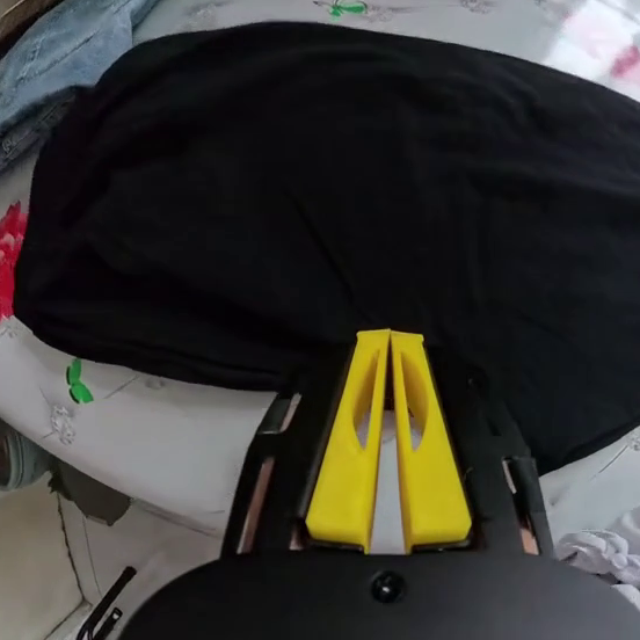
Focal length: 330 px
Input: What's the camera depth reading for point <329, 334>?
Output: 20.6 cm
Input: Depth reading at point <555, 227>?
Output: 21.0 cm
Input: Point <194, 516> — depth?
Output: 23.3 cm
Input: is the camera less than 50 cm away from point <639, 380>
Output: Yes
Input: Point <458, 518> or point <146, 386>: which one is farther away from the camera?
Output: Point <146, 386>
